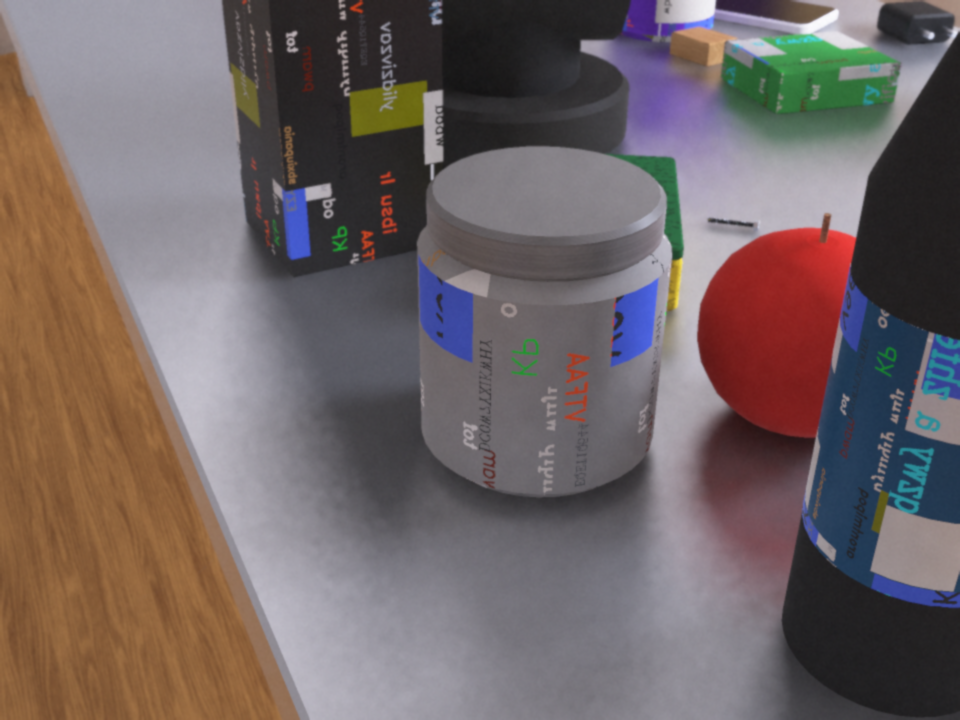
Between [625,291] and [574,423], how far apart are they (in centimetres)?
4.7

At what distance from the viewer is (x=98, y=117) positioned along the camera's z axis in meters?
0.702

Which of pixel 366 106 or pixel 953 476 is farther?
pixel 366 106

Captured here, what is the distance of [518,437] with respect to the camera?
1.198ft

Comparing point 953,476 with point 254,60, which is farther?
point 254,60

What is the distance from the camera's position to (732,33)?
2.862ft

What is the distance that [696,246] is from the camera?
55.2 centimetres

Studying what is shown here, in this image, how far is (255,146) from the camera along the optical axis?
1.714 ft

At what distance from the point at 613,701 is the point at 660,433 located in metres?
0.130

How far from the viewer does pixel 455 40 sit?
0.626 meters

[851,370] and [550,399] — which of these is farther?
[550,399]

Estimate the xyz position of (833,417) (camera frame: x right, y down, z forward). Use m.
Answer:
(0.089, 0.014, 0.286)

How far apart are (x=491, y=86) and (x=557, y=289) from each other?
0.317 m

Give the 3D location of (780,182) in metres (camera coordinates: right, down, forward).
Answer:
(0.164, -0.097, 0.621)

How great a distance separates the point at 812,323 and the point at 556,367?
8.9 cm

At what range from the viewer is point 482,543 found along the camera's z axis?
364mm

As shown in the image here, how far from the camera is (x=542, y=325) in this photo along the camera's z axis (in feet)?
1.124
